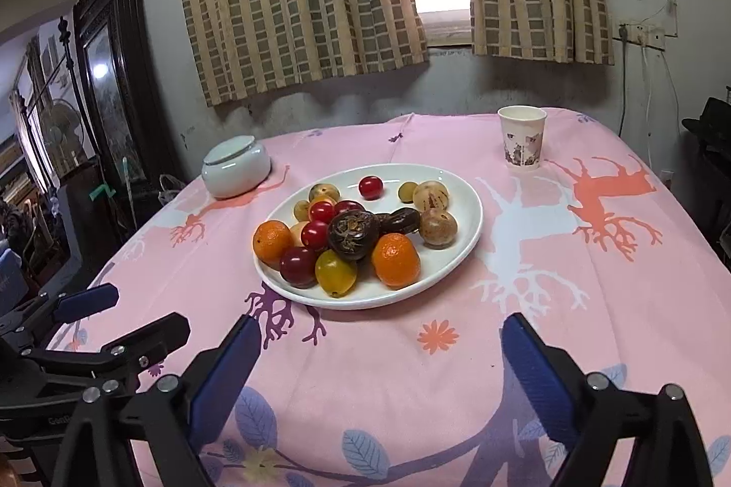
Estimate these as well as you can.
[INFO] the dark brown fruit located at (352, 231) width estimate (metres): 0.044
